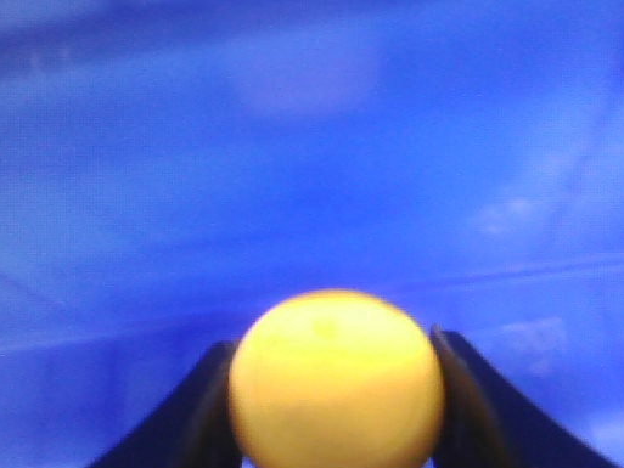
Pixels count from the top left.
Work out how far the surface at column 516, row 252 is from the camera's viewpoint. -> 172 millimeters.
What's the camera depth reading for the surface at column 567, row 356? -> 173 millimeters.
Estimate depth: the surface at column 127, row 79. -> 94 millimeters.
